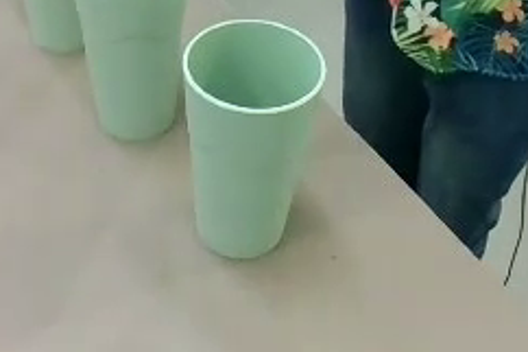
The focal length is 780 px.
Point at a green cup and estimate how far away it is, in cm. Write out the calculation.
Location: (256, 73)
Endpoints: (254, 20), (254, 256)
Size in the image = 256 − 20 = 236 px
Actual size ≈ 17.0 cm
Distance = focal length × actual size ÷ size in the image = 780 × 17.0 ÷ 236 = 56.2 cm
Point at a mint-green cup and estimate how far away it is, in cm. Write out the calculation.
Location: (134, 101)
Endpoints: (84, 33), (180, 33)
Size in the image = 180 − 84 = 96 px
Actual size ≈ 7.2 cm
Distance = focal length × actual size ÷ size in the image = 780 × 7.2 ÷ 96 = 58.5 cm
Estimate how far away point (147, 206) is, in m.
0.605
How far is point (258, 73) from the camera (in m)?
0.523
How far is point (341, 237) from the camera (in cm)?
58.7
